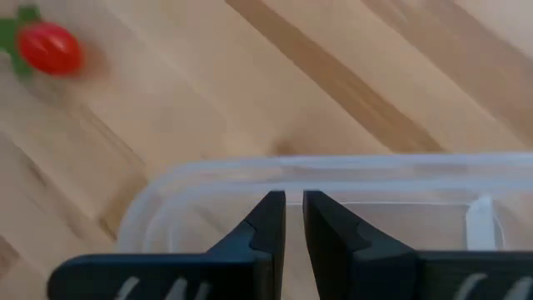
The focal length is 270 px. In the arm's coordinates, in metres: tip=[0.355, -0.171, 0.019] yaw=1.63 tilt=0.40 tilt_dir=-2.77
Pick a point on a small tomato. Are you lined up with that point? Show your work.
Small tomato: pixel (48, 47)
Going straight down, the gripper lands at: (297, 188)
Error right in the image ≈ -0.120 m
Error up in the image ≈ 0.069 m
Image right, in the arm's axes = (cos(yaw), sin(yaw)) = (cos(1.63), sin(1.63)) = (-0.059, 0.998)
Image up, in the arm's axes = (-sin(yaw), cos(yaw)) = (-0.998, -0.059)
Move = error right · image right + error up · image up = -0.120 · (-0.059, 0.998) + 0.069 · (-0.998, -0.059) = (-0.062, -0.124) m
Goal = tip + move = (0.355, -0.171) + (-0.062, -0.124) = (0.293, -0.295) m
Length of the move = √((-0.062)² + (-0.124)²) = 0.139 m
Lined up (within 0.02 m)? 0.139 ≥ 0.02, so no
